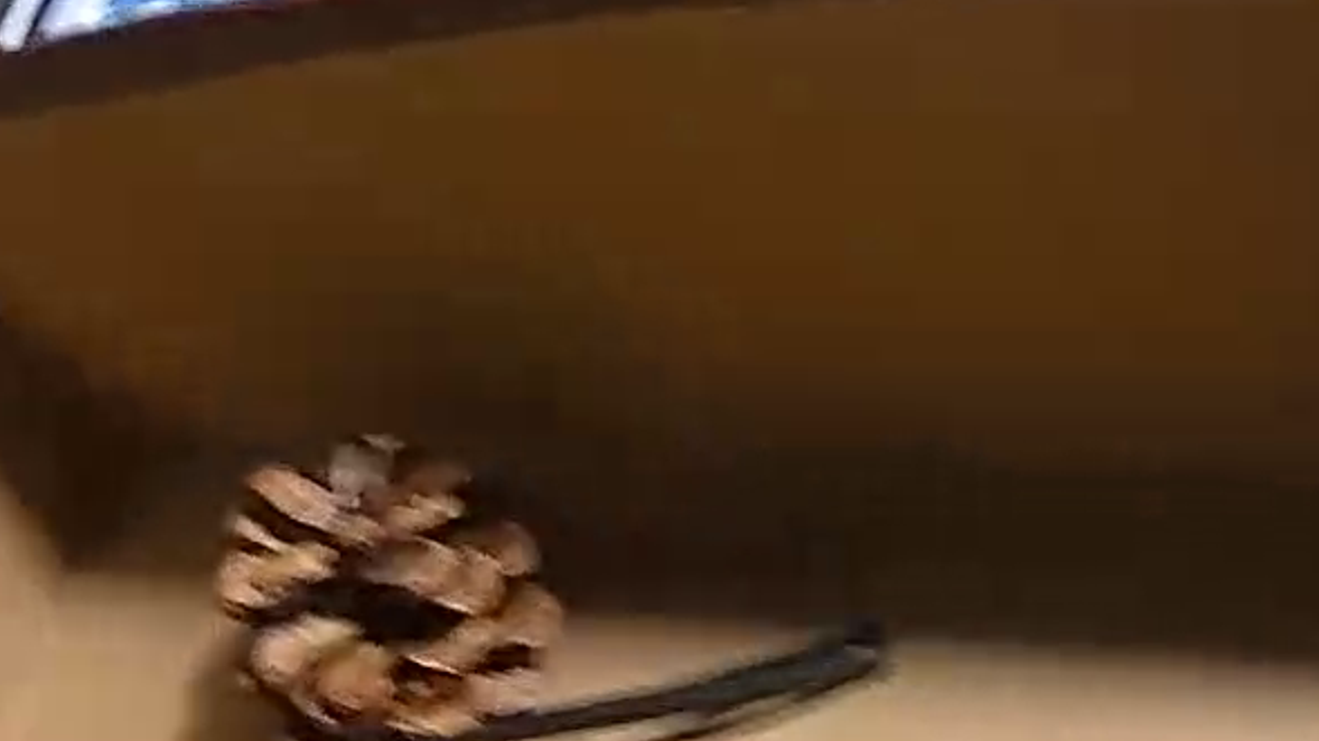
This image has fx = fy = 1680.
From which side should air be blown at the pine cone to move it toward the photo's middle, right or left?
left

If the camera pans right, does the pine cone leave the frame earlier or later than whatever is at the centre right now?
earlier

